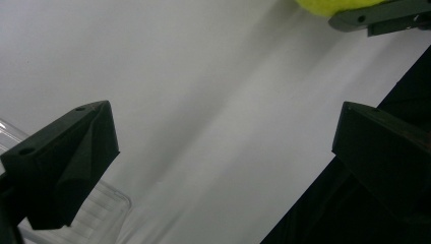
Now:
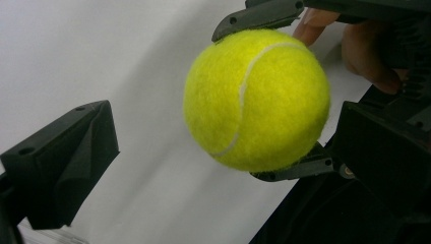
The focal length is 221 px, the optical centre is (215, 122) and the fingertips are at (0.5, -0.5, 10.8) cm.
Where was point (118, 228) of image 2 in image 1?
[159, 187]
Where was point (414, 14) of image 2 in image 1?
out of view
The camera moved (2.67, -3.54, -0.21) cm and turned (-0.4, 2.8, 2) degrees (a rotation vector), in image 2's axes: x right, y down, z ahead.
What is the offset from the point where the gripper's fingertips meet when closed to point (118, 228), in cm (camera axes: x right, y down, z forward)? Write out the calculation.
Same point in image 1: (159, 187)
Lens distortion: small
With the camera's turn undone = (159, 187) rotated by (0.4, -2.8, -2) degrees = (150, 188)
Parallax in y = 188 - 228 = -40 px
Pixels from centre = 188 - 122 = 66 px
Depth = (focal length · move down - pixels from centre · move ahead) / parallax = (221 · (-3.54) - 66 · (-0.21)) / (-40) = (-782.34 - (-13.86)) / (-40) = -768.48 / (-40) = 19.2 cm
Right of the camera = (x - centre x) · depth / focal length = (118 - 215) · 19.2 / 221 = -8.4 cm
Down from the camera = (y - centre y) · depth / focal length = (228 - 122) · 19.2 / 221 = 9.2 cm
From the fingertips = (right, down, depth) - fingertips = (-8.4, 9.2, 19.2) - (0.5, -0.5, 10.8) = (-8.9, 9.7, 8.4) cm
Between the fingers? no
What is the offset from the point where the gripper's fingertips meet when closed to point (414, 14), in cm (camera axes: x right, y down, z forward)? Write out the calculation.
Same point in image 1: out of view, so can't triangulate
Depth by eye ≈ 9.4 cm
Right of the camera = (x - centre x) · depth / focal length = (414 - 215) · 9.4 / 221 = 8.5 cm
Down from the camera = (y - centre y) · depth / focal length = (14 - 122) · 9.4 / 221 = -4.6 cm
From the fingertips = (right, down, depth) - fingertips = (8.5, -4.6, 9.4) - (0.5, -0.5, 10.8) = (8.0, -4.1, -1.4) cm
Between the fingers? no
